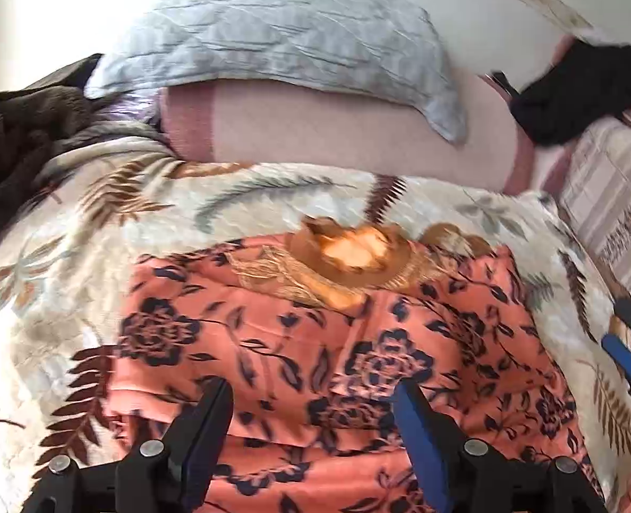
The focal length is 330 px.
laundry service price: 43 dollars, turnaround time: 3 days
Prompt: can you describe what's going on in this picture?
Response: an orange garment with a dark floral pattern is laid out on a cream bedspread printed with leaves. behind it are a grey quilted pillow and a pink cushion-like shape, with dark fabric off to both sides. two black gripper jaws reach in from the bottom edge.

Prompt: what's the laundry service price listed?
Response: the laundry service price is 43 dollars.

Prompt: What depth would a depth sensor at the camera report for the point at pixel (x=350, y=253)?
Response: About 38.5 cm

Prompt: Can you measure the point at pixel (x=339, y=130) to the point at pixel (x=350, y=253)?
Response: About 27.3 cm

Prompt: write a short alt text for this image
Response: a patterned piece of clothing spread on a leaf-print bedspread in front of two gripper jaws.

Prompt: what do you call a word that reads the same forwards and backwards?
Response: it's called a palindrome.

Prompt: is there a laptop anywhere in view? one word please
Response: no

